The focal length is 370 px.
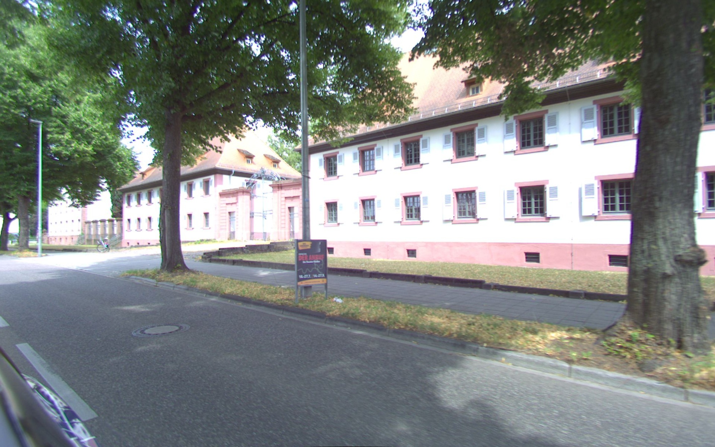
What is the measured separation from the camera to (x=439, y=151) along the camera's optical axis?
1929 cm

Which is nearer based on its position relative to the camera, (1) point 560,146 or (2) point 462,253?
(1) point 560,146

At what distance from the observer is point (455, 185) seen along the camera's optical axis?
1865 cm

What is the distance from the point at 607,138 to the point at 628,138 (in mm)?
658

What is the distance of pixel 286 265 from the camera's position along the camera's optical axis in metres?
13.3

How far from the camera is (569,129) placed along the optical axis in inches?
612

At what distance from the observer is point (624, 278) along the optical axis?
9.87 metres

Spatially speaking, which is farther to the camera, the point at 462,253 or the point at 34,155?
the point at 34,155

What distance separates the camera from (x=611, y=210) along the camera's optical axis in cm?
1467

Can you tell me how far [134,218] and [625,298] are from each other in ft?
165

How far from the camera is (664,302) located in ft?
21.5

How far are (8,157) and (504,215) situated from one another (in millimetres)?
32766

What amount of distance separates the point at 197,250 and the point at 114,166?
12226mm

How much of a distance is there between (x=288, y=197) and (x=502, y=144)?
1566 centimetres

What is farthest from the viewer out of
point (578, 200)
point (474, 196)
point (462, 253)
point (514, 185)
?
point (474, 196)

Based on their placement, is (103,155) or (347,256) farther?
(103,155)

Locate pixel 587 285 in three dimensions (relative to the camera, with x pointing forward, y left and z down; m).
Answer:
(8.73, -5.52, 1.44)

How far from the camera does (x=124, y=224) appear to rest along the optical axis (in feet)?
156

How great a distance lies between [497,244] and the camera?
17.3 metres

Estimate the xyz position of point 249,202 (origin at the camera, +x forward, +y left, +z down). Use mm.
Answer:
(31446, 8655, -1633)

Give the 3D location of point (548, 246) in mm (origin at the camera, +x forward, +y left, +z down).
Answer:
(15886, -8390, 1022)

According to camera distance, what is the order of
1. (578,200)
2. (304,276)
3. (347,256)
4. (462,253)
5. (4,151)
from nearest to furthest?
(304,276) < (578,200) < (462,253) < (347,256) < (4,151)

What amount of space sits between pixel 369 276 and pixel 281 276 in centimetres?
252
